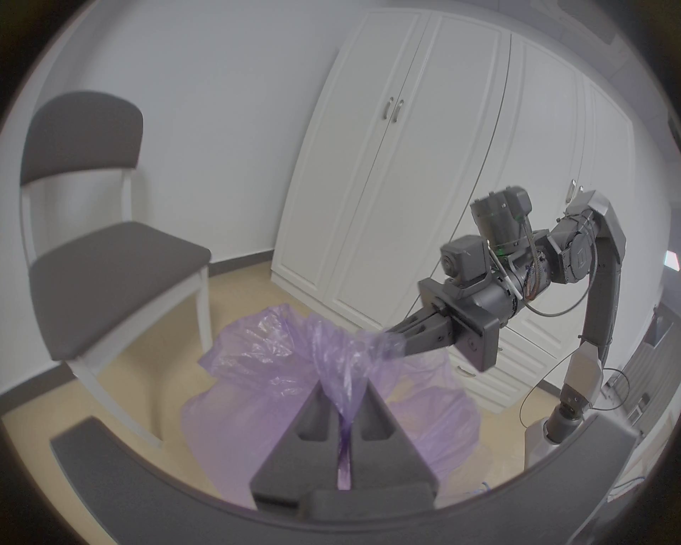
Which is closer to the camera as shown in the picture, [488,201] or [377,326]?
[488,201]

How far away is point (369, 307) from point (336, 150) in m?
0.735

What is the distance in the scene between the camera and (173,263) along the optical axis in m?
0.294

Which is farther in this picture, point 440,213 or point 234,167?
point 234,167

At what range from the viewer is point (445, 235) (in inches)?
24.58

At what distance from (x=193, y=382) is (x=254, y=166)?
1.025 meters

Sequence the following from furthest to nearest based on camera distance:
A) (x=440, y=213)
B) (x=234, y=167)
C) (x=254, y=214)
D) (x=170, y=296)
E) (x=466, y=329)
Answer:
(x=254, y=214) → (x=234, y=167) → (x=440, y=213) → (x=170, y=296) → (x=466, y=329)

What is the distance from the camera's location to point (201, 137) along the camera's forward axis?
0.541m

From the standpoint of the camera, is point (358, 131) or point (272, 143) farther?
point (272, 143)

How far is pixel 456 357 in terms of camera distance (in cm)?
69.9

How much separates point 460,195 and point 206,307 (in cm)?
90.5

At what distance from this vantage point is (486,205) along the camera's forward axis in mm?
136

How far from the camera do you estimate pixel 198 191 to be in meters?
0.663

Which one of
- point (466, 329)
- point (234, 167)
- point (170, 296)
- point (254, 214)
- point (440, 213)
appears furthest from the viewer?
point (254, 214)

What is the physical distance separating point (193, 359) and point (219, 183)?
777 mm

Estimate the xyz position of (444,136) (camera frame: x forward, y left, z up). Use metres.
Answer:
(0.530, -0.392, 0.510)

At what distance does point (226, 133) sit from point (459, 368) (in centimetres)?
151.4

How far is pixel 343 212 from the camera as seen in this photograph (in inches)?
30.90

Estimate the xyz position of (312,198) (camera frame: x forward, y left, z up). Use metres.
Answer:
(0.834, 0.131, 0.352)

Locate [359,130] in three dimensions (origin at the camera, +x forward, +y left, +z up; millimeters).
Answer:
(660, -84, 604)

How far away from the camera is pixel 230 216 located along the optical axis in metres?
0.888

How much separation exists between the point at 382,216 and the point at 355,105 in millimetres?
524

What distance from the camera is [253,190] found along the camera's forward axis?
93.5 centimetres
